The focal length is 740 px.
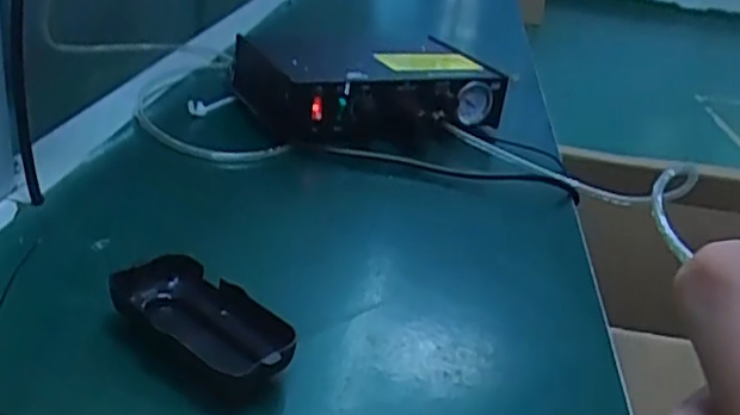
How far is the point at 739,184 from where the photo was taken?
40.19 inches

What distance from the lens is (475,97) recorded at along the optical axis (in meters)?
0.777

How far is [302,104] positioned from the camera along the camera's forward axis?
68.7 centimetres

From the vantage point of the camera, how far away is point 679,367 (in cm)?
66.1

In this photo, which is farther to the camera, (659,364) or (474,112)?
(474,112)

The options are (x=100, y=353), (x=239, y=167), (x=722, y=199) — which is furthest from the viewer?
(x=722, y=199)

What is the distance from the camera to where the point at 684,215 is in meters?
1.000

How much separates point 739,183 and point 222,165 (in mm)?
736

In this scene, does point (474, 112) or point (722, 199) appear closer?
point (474, 112)

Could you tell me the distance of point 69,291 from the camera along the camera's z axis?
1.452ft

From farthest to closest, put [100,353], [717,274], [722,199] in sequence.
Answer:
[722,199]
[100,353]
[717,274]

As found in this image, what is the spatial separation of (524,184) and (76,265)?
374 mm

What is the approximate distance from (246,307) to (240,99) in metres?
0.403

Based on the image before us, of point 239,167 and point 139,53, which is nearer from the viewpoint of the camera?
point 239,167

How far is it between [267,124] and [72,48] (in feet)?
0.810

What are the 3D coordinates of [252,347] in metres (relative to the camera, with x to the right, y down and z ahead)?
(-0.063, 0.075, 0.398)

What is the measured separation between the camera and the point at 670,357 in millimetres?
656

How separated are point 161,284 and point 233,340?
2.25 inches

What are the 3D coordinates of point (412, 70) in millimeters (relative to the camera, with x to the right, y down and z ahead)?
(41, -134, 727)

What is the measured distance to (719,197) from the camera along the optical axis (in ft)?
3.343

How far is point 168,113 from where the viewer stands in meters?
0.683

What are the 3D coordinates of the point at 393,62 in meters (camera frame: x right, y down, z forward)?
(0.024, -0.148, 0.761)

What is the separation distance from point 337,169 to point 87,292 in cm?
26.8
